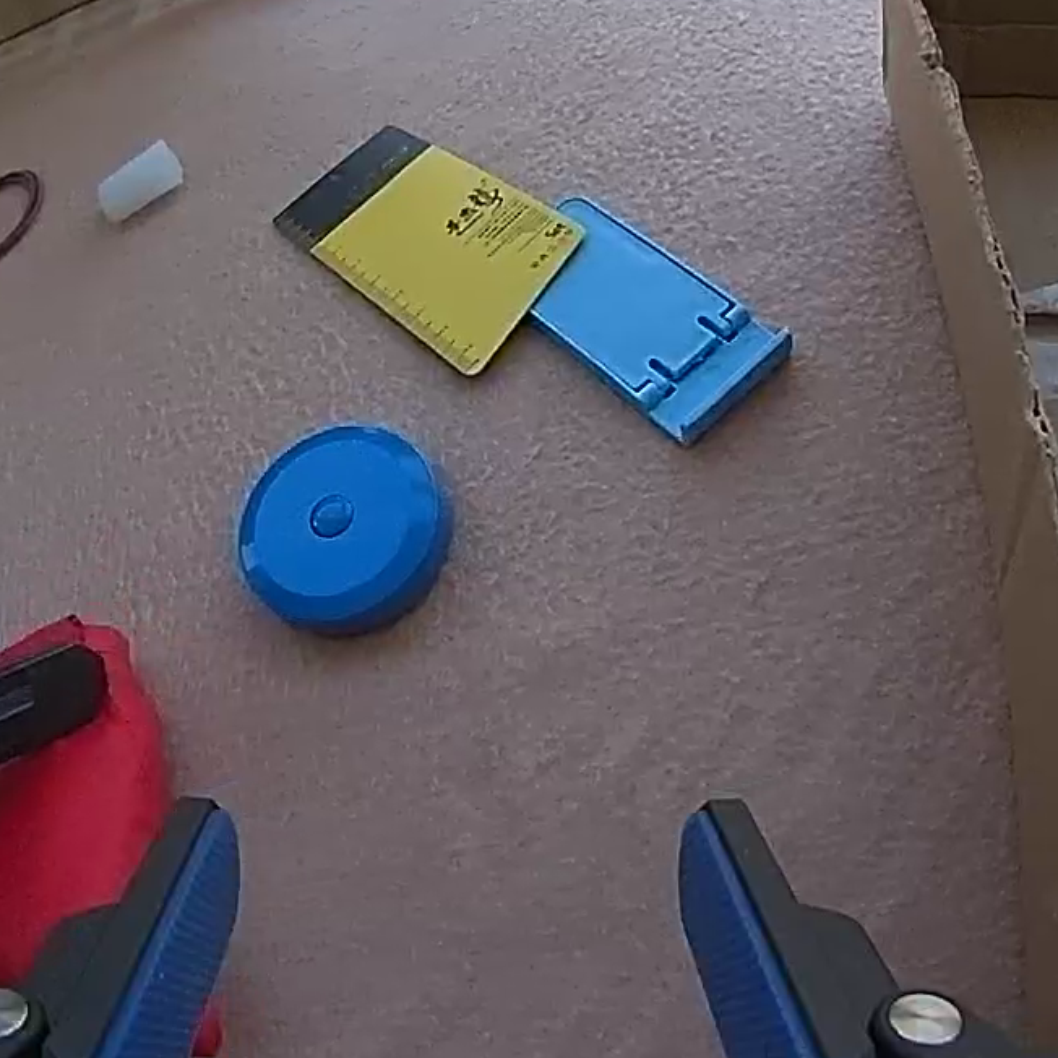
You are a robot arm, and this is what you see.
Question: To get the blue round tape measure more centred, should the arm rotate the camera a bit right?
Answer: No.

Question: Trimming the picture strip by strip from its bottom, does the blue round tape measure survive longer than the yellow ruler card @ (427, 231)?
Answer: No.

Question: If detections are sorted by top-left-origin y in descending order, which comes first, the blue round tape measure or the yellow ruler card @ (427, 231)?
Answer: The blue round tape measure.

